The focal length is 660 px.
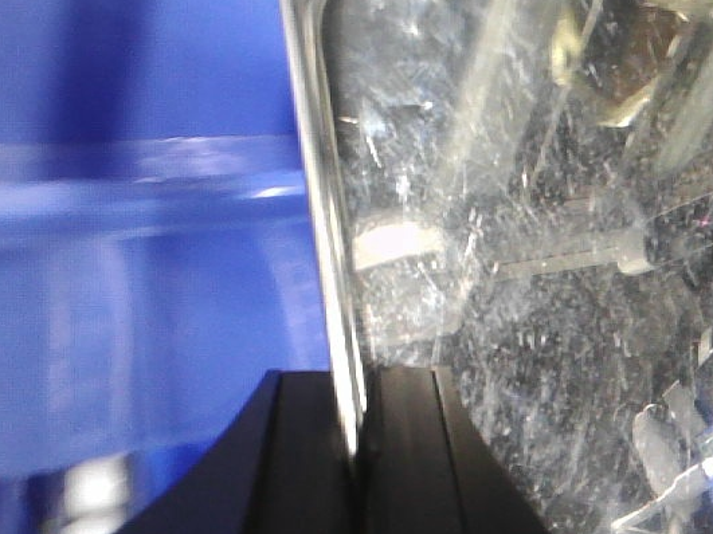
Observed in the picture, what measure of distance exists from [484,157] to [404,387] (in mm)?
94

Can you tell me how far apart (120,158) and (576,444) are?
1.473 ft

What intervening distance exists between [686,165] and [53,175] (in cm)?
44.5

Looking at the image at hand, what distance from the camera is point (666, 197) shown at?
204 millimetres

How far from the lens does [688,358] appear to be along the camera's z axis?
0.193 meters

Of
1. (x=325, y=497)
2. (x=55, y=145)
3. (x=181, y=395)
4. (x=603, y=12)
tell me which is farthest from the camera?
(x=55, y=145)

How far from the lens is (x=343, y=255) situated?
0.161 metres

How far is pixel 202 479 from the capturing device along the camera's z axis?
8.0cm

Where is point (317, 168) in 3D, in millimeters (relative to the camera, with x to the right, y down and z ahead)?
(-10, -25, 163)

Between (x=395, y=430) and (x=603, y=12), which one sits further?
(x=603, y=12)

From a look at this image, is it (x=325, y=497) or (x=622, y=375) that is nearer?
(x=325, y=497)

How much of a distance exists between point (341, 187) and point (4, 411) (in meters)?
0.182

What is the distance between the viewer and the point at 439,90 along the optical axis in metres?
0.177

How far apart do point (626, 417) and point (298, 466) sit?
12.0 cm

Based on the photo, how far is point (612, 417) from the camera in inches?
6.93

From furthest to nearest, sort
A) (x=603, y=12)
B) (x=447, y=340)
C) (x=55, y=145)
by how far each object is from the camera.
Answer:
(x=55, y=145), (x=603, y=12), (x=447, y=340)

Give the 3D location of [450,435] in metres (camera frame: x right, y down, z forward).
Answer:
(0.013, 0.023, 0.093)

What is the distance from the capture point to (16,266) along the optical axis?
242 millimetres

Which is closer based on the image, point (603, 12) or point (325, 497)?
point (325, 497)

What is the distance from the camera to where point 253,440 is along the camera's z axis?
0.089m

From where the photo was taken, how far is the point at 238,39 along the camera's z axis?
0.497 meters

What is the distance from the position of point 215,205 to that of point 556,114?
13.2cm

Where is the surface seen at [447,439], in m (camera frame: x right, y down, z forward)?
(0.012, 0.023, 0.092)
